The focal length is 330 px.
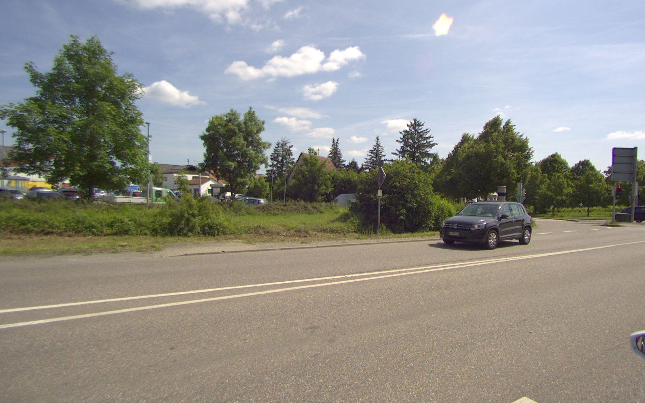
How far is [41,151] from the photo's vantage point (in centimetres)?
1631

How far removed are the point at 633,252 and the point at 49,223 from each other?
20.1 metres

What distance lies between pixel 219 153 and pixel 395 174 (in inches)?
501

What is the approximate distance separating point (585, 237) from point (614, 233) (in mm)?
3780

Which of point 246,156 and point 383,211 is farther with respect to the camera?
point 246,156

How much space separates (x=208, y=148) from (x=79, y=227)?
1431cm

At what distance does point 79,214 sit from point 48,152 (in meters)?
6.86

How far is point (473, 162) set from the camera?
32.1 metres

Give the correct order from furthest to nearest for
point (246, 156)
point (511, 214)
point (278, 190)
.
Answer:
point (278, 190)
point (246, 156)
point (511, 214)

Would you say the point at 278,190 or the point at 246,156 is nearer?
the point at 246,156

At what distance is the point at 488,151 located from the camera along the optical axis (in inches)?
1234

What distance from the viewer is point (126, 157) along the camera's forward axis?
63.6ft

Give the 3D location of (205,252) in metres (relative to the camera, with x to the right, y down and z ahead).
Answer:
(-3.23, 1.26, 8.95)

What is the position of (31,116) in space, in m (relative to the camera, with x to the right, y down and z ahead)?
(-14.12, -4.06, 15.92)

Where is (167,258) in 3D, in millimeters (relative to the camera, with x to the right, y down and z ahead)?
(-3826, 1269, 8024)

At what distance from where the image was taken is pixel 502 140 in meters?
32.0

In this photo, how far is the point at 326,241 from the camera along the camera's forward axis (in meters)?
11.3

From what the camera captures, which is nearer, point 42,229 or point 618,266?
point 618,266

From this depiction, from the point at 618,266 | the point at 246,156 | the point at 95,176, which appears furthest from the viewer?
the point at 246,156

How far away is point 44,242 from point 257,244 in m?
6.19

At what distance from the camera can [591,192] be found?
60.9 metres

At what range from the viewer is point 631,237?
14855 millimetres

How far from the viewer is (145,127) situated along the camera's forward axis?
21.4 m
